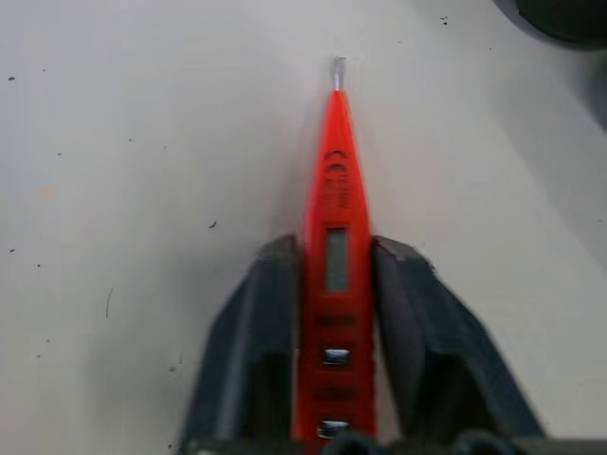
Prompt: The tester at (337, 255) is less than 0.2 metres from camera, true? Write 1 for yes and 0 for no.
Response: 1

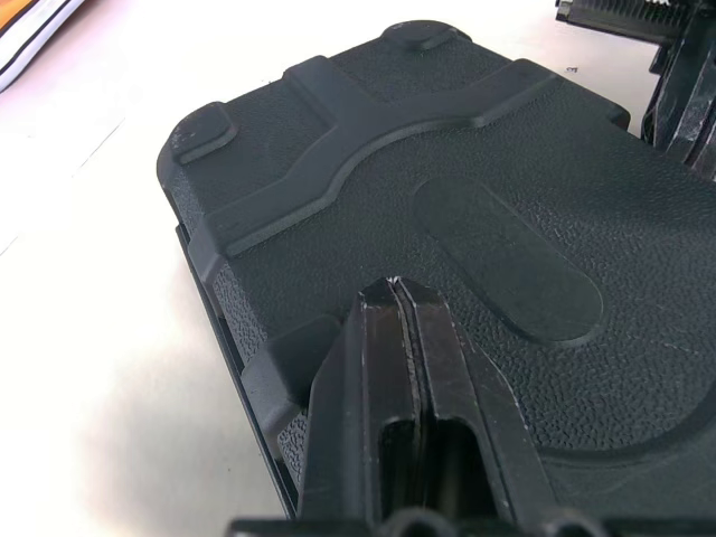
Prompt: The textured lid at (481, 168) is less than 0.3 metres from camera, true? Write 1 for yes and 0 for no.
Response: 1

